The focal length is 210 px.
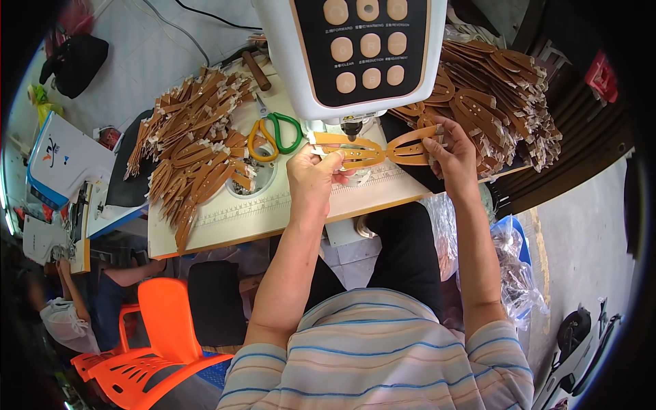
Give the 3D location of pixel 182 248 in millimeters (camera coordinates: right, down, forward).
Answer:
(-273, 83, 349)

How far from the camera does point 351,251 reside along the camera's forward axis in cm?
102.8

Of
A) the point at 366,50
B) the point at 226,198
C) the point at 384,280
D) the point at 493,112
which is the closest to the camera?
the point at 366,50

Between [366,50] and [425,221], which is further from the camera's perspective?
[425,221]

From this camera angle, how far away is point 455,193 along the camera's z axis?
25.0cm

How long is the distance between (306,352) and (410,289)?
0.317 metres

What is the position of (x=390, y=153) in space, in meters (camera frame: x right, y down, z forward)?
(0.101, -0.075, 0.282)

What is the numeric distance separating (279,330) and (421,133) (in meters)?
0.367

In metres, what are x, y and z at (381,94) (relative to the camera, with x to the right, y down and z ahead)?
(0.038, -0.070, 0.114)

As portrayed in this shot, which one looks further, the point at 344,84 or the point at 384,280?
the point at 384,280

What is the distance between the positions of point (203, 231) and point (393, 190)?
1.129 ft

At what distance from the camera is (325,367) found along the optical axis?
18.7cm

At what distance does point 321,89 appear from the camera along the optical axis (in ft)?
0.349

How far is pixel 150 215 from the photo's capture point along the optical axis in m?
0.382

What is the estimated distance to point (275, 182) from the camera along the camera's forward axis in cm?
35.2

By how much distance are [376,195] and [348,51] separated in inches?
10.05

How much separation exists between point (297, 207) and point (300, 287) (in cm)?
11.6

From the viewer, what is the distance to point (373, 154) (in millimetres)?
288

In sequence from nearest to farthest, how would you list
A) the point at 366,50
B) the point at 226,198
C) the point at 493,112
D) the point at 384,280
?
the point at 366,50 < the point at 493,112 < the point at 226,198 < the point at 384,280

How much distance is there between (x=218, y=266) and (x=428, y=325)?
0.589 meters

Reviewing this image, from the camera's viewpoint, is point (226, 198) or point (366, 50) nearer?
point (366, 50)

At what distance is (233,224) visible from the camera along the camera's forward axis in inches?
13.60

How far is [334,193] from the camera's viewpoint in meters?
0.328
